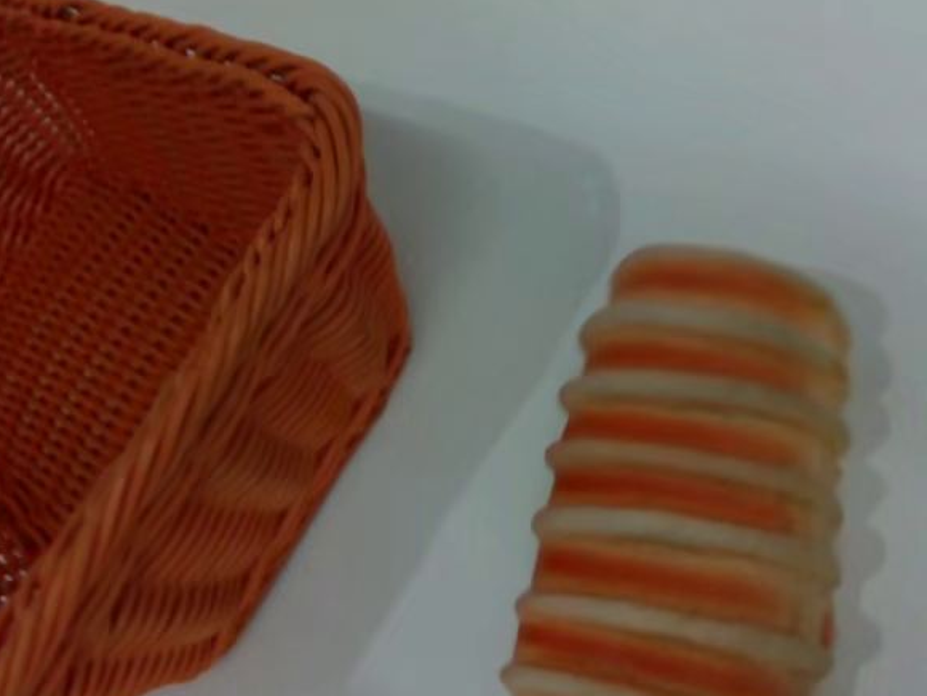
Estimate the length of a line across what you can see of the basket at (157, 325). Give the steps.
True size ≈ 19.3 cm
Opposite edges: (155, 18), (155, 685)
Apparent size = 685 − 18 = 667 px
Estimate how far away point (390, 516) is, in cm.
28.2
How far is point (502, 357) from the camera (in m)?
0.283
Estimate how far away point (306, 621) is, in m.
0.284
